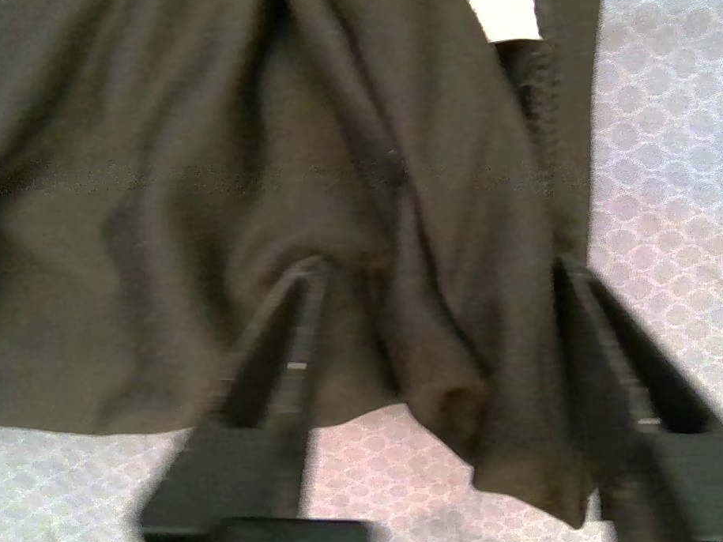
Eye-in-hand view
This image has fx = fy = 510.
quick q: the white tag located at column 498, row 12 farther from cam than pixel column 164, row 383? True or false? False
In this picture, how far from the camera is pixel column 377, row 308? ~0.111m
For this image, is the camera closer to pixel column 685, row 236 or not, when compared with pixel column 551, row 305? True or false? False
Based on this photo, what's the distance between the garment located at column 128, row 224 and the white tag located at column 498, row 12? ~0.085m
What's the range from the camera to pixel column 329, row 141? ~0.104m
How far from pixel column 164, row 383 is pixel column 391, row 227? ~0.062m
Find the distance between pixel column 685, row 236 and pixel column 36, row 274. ~0.154m
